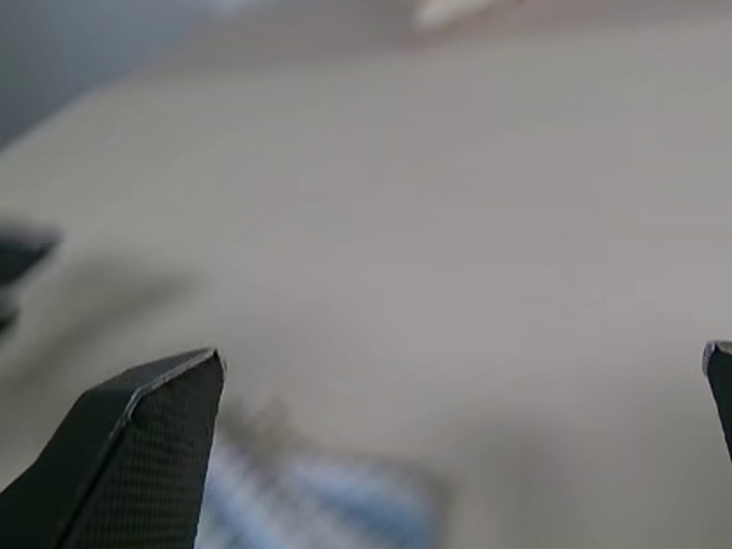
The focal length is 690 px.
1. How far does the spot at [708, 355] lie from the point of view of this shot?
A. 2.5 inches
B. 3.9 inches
B. 3.9 inches
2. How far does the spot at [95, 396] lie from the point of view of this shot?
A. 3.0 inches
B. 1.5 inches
A. 3.0 inches
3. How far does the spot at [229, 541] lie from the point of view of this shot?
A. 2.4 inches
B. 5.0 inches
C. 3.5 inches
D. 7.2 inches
D. 7.2 inches
